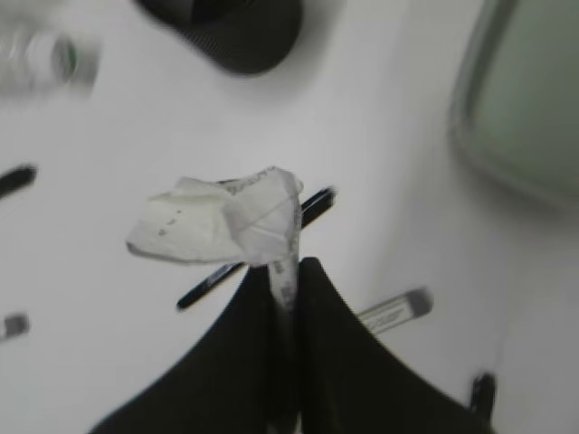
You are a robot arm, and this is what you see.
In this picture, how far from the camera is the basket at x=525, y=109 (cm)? 28.1 centimetres
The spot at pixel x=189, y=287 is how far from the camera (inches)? 13.0 inches
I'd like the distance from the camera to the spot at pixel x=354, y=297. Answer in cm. 31.1 centimetres
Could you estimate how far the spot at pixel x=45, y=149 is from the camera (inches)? 13.5 inches
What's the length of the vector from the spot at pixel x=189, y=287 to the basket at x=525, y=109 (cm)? 25.8 centimetres
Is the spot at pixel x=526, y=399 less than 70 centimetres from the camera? yes
